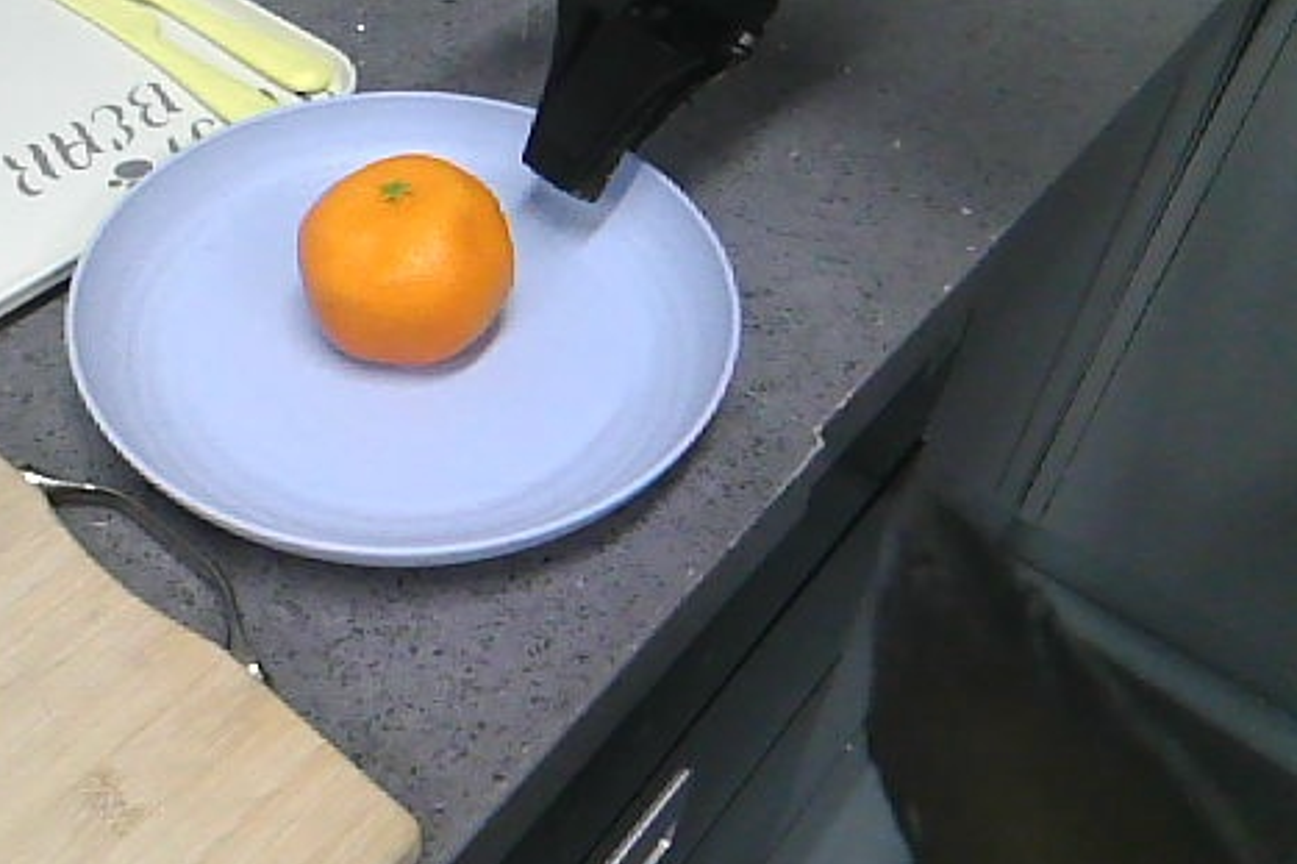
breadth of the orange at (404, 245):
7.1 cm.
sensor-to-orange at (404, 245) distance:
43.2 cm.
